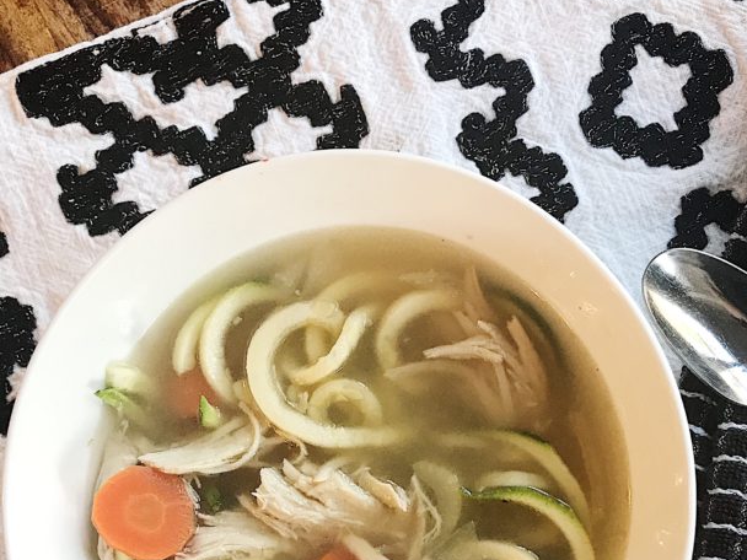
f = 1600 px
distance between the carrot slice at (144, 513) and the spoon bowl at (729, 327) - 179 mm
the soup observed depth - 461 mm
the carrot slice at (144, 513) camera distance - 453 mm
